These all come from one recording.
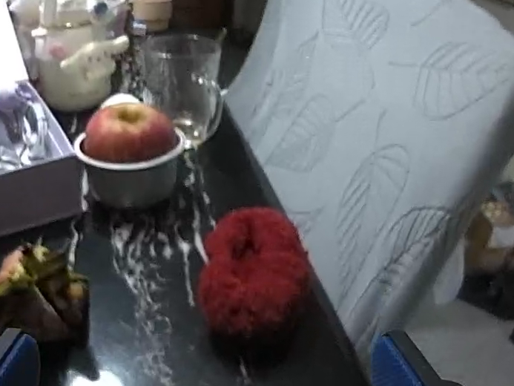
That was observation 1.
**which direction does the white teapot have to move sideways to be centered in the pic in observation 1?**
right

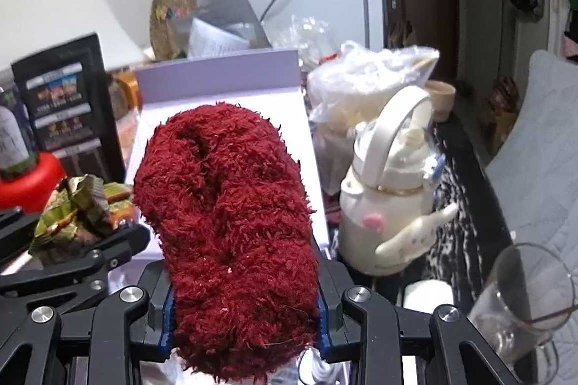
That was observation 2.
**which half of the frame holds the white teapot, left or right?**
right

